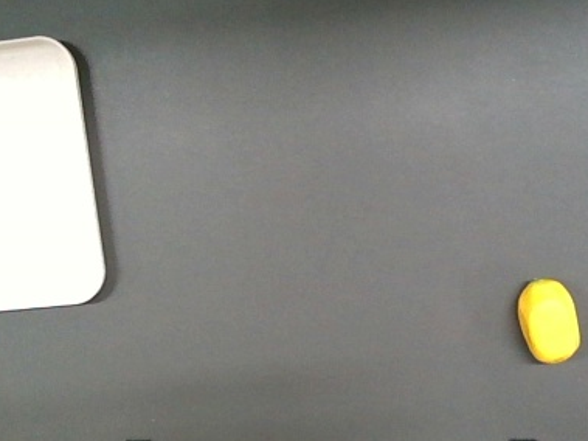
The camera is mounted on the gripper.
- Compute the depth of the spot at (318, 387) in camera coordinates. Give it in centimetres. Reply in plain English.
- In camera coordinates, the spot at (318, 387) has a depth of 59.7 centimetres.
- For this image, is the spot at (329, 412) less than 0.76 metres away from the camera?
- Yes.
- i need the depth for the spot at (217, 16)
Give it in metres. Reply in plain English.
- The range from the camera to the spot at (217, 16) is 0.593 metres.
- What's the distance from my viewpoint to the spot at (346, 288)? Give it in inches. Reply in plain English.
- The distance from the camera to the spot at (346, 288) is 23.1 inches.
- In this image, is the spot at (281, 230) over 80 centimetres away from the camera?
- No.
